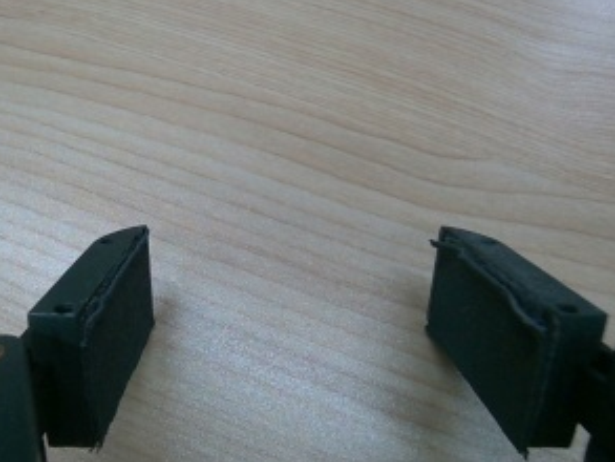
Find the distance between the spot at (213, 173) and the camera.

About 12.6 centimetres from the camera.

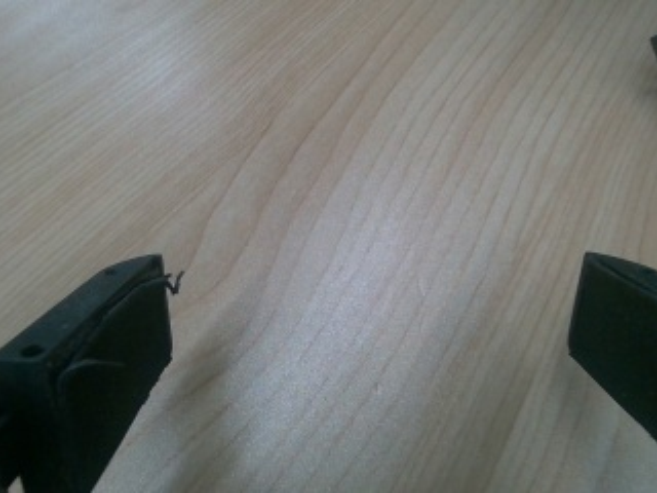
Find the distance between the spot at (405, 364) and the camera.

About 10.8 centimetres from the camera.

